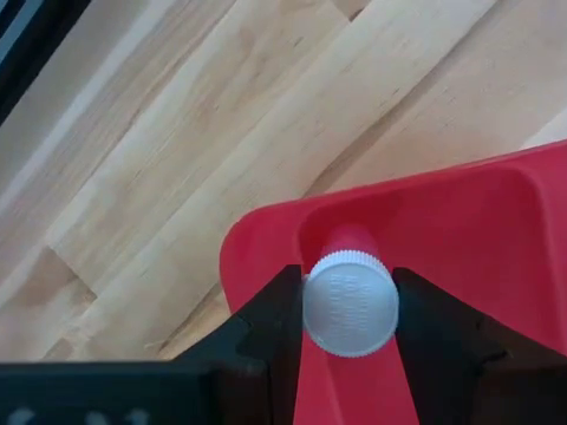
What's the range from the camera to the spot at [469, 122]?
Roughly 155 millimeters.
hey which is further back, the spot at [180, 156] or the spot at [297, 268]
Farther: the spot at [180, 156]
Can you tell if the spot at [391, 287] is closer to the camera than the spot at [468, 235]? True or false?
True
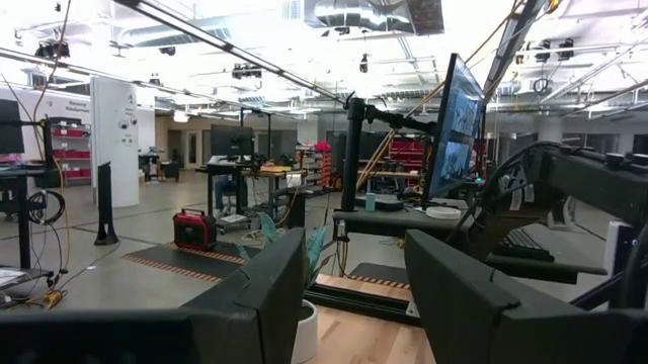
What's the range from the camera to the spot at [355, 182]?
Roughly 1118 millimeters.
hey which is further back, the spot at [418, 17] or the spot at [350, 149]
Farther: the spot at [418, 17]
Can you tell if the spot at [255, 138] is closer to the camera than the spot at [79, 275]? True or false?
False
